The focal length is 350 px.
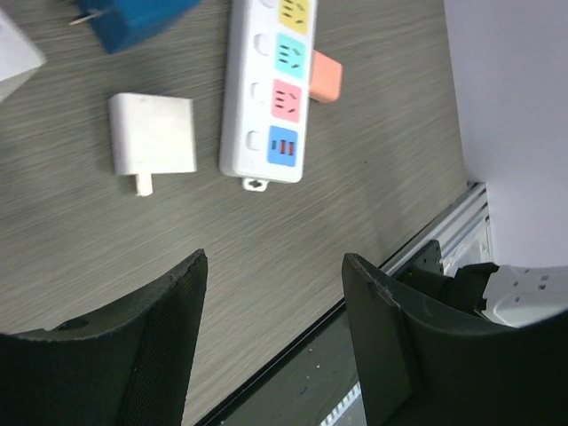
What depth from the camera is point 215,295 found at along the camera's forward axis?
324mm

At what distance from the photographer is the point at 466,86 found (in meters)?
0.62

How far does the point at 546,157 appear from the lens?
59.2cm

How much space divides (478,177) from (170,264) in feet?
2.09

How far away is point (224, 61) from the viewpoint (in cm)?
31.2

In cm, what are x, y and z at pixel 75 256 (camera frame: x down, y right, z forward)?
(3.0, -15.1, 24.9)

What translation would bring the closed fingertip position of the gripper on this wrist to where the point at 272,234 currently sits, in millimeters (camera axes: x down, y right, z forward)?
(2, -10, 211)

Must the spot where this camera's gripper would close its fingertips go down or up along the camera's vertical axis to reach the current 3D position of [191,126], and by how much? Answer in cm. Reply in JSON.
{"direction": "up", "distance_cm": 8.6}

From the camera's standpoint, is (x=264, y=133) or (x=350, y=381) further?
(x=350, y=381)

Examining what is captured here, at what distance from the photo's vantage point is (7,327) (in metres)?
0.23

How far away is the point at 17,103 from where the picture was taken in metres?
0.22

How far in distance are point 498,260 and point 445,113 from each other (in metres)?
0.37

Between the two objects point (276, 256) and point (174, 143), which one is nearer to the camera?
point (174, 143)

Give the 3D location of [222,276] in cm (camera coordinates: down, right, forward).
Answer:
(5.8, -5.9, 32.7)

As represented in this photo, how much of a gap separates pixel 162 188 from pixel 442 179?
46.4 centimetres

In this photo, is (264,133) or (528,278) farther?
(528,278)

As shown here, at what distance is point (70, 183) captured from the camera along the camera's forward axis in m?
0.24

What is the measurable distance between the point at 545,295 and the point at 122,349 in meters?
0.39

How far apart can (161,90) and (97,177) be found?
0.09 meters

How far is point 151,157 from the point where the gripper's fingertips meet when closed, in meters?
0.15

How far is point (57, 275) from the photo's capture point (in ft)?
0.80

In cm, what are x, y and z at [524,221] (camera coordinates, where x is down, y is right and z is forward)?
(1.3, 46.3, 66.7)

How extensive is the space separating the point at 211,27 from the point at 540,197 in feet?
2.09

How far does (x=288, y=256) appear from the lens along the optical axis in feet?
1.24

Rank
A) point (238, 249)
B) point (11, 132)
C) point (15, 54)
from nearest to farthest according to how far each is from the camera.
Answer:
point (15, 54) < point (11, 132) < point (238, 249)

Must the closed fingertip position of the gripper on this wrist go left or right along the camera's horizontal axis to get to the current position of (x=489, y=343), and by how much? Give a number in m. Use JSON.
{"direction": "right", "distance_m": 0.032}

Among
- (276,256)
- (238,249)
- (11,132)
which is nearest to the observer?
(11,132)
